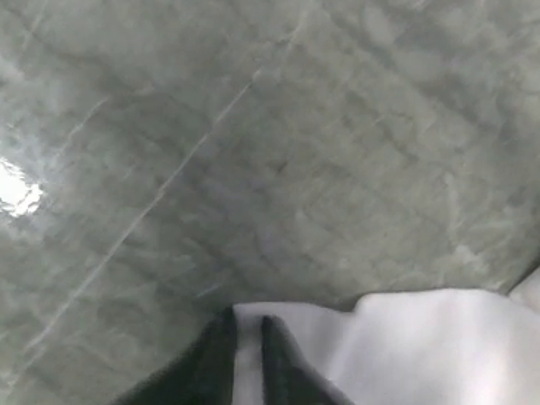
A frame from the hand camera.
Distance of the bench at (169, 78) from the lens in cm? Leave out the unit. 12.9
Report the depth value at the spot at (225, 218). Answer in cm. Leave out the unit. 14.1
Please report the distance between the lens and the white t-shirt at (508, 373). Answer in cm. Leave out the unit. 16.2
